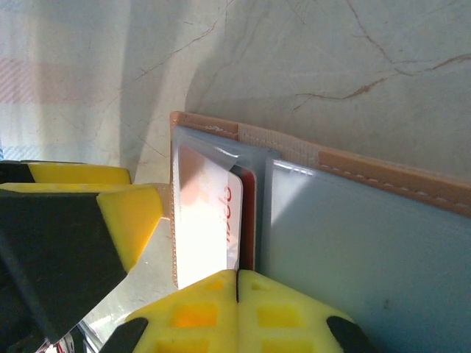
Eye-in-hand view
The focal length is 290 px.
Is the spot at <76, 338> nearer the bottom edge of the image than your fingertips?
yes
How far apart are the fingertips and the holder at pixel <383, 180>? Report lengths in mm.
55
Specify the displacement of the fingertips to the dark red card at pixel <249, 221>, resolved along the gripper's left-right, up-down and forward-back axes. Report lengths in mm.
right: 4, up: 18, forward: 10
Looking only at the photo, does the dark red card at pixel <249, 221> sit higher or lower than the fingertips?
higher
